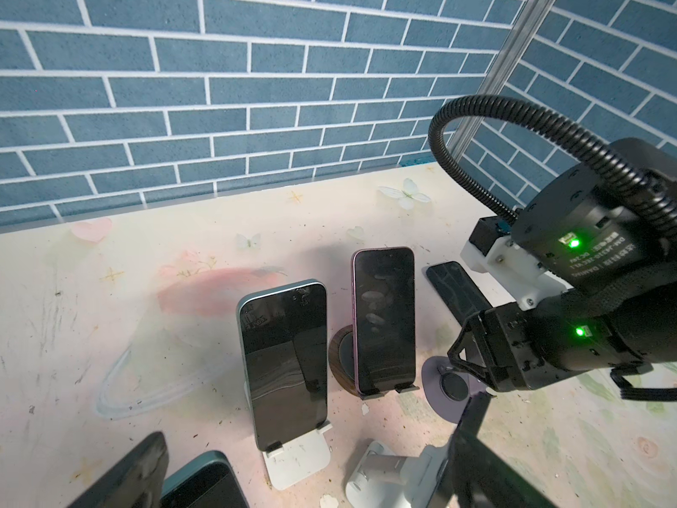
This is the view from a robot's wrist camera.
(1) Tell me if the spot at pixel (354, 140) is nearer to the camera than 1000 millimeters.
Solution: Yes.
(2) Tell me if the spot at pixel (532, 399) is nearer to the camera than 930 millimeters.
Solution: Yes.
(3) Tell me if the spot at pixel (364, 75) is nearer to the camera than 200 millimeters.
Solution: No.
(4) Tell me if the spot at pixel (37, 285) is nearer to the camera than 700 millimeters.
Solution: Yes.
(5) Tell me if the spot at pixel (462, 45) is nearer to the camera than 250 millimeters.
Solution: No.
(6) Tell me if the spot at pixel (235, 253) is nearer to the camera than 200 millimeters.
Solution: No.
